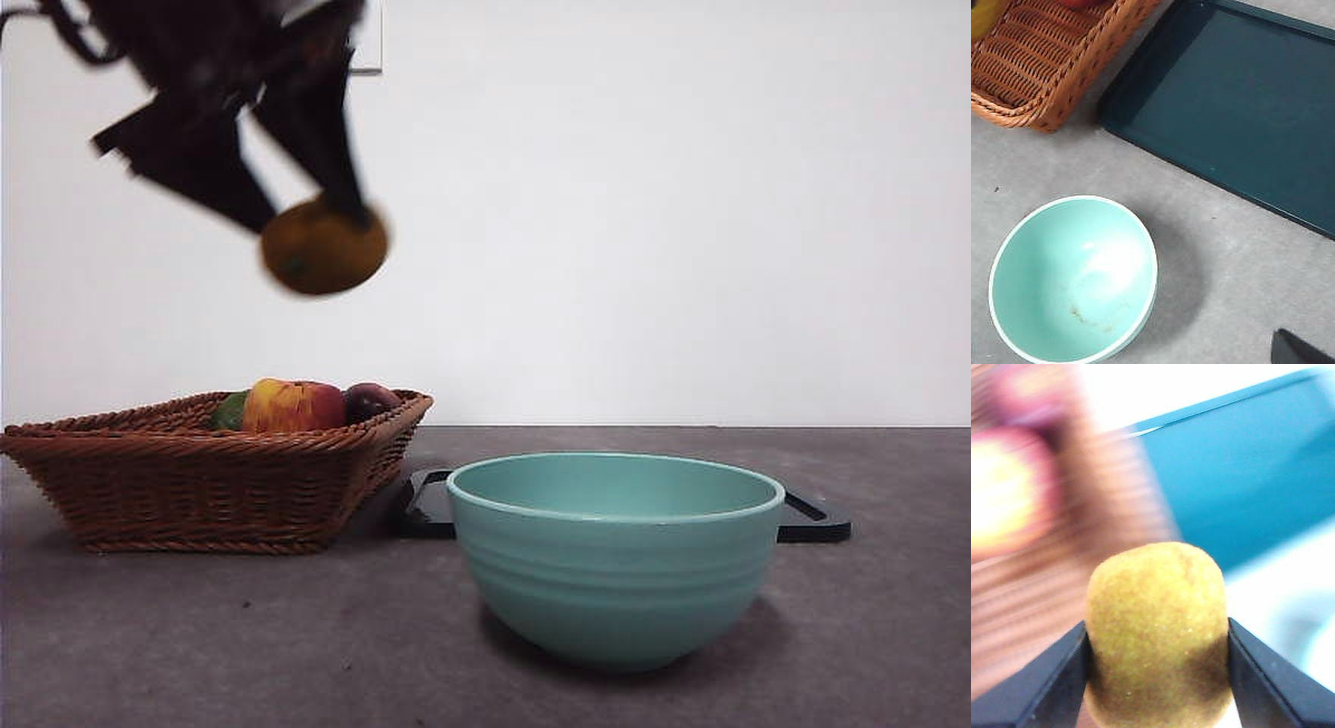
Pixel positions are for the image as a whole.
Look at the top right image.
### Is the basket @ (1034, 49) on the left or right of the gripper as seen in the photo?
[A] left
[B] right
[A]

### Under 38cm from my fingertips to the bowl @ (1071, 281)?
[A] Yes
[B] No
[A]

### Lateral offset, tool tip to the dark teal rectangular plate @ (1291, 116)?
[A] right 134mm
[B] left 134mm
[A]

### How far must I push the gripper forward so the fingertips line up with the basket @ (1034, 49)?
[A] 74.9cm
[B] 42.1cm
[B]

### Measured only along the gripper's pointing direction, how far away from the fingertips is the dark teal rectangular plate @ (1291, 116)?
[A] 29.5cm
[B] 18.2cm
[A]

